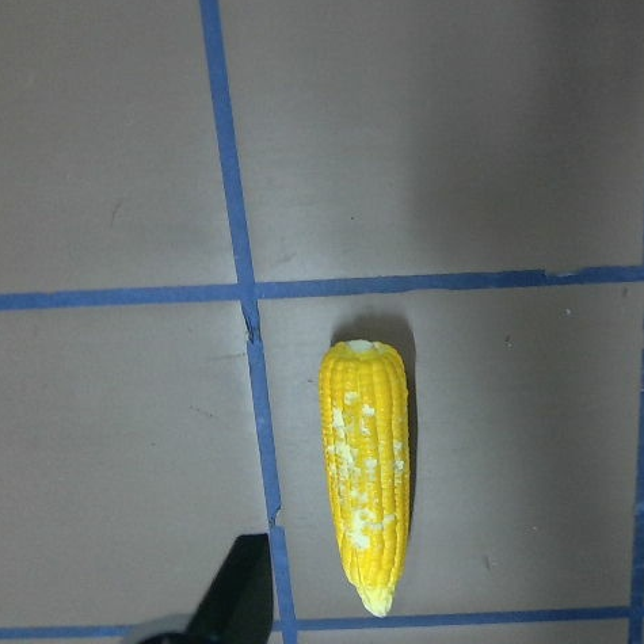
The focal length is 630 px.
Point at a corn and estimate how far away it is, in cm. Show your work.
Location: (361, 378)
Opposite edges: (326, 479), (408, 477)
Size in the image = sqrt((408 - 326)^2 + (479 - 477)^2) = 82 px
Actual size: about 4.7 cm
Distance from the camera = focal length * actual size / size in the image = 630 * 4.7 / 82 = 36.1 cm
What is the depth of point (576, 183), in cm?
35.5
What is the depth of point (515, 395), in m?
0.391
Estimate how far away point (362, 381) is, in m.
0.338
